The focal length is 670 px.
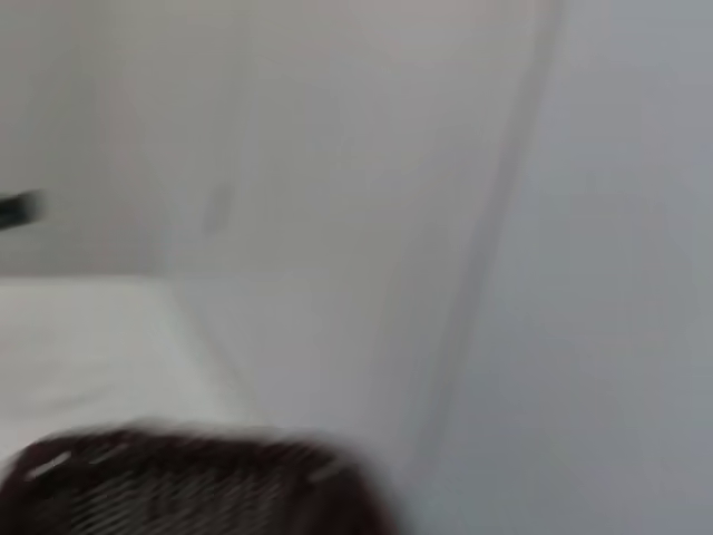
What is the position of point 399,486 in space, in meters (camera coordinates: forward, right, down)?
(0.442, 0.023, 0.142)

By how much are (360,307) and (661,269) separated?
0.24 metres

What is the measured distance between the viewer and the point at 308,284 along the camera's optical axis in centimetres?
56.4

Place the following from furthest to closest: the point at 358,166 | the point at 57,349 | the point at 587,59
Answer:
the point at 57,349 → the point at 358,166 → the point at 587,59

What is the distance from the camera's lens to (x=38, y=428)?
643 millimetres

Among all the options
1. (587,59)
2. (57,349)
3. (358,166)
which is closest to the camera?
(587,59)

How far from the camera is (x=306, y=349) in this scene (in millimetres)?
562

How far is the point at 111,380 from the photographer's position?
73.9 centimetres

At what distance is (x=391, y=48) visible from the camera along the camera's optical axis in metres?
0.47

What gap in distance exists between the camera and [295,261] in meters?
0.59

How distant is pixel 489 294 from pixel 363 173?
16.1cm

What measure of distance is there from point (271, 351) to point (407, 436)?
0.722 feet

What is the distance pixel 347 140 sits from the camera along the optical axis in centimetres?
51.8

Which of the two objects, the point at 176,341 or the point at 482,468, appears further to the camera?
the point at 176,341

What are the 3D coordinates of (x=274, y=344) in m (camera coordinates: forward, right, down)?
(0.616, -0.082, 0.069)

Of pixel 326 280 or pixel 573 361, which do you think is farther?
pixel 326 280

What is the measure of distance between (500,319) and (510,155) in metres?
0.09

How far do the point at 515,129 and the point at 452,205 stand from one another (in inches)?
2.46

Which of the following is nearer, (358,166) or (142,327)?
(358,166)

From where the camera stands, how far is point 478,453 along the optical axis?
1.246 ft

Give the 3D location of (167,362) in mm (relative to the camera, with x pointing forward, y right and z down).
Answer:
(795, -230, 110)

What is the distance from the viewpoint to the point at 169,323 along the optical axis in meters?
0.88

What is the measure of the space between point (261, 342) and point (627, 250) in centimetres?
41.0
